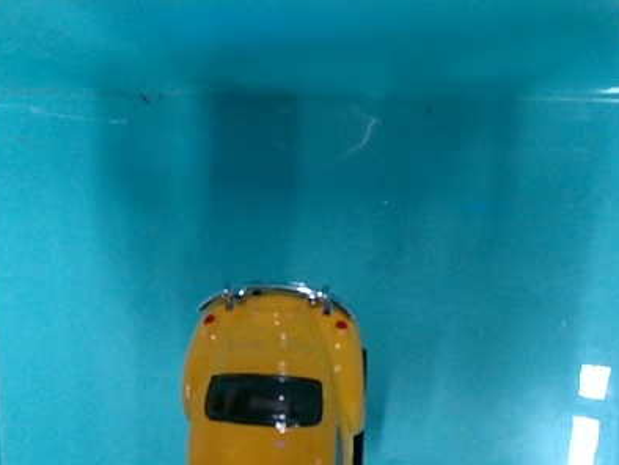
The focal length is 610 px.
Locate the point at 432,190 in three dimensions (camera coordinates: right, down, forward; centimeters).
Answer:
(3.4, -1.1, 16.9)

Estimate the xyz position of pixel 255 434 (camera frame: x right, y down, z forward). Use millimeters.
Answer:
(-12, 46, 134)

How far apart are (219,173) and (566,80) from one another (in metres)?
0.098

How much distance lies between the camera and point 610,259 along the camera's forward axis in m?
0.158

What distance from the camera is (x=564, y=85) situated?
15.1 cm

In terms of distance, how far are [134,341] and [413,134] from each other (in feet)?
0.374

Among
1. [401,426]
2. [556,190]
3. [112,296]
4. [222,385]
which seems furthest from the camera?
[112,296]

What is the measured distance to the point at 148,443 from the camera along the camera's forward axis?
0.680 ft

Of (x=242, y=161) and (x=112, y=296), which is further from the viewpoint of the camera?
(x=112, y=296)

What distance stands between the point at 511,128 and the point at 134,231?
118mm

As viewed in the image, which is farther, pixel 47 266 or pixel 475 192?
pixel 47 266

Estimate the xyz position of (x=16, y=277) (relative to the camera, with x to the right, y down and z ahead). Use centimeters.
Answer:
(-10.3, 1.6, 21.3)

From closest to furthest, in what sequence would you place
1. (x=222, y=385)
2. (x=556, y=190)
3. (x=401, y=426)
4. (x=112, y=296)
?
(x=222, y=385), (x=556, y=190), (x=401, y=426), (x=112, y=296)

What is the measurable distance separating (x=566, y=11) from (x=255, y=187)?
0.330 feet

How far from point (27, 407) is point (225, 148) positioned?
125mm

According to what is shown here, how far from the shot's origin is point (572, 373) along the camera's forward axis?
0.543 feet

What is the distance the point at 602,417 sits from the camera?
6.48 inches

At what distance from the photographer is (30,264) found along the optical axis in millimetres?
211

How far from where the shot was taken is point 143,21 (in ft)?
0.405

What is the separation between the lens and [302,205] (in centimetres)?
18.0

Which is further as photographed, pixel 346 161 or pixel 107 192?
pixel 107 192

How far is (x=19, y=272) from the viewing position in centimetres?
21.3

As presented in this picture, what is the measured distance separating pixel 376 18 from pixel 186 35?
0.137ft
